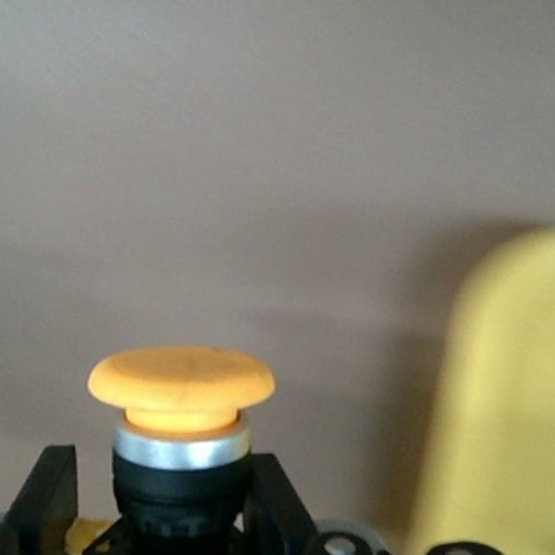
At its longest, the orange-yellow button @ (182, 390) measures roughly 40 mm.
